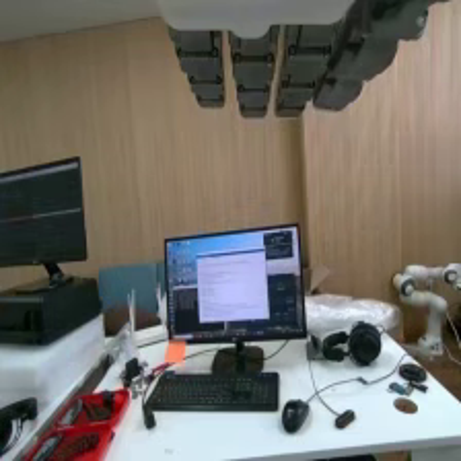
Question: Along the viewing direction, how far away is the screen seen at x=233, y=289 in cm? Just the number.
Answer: 108.8

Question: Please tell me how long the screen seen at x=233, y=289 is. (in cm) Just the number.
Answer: 53.1

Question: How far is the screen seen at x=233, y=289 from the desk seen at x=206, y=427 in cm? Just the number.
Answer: 38.2

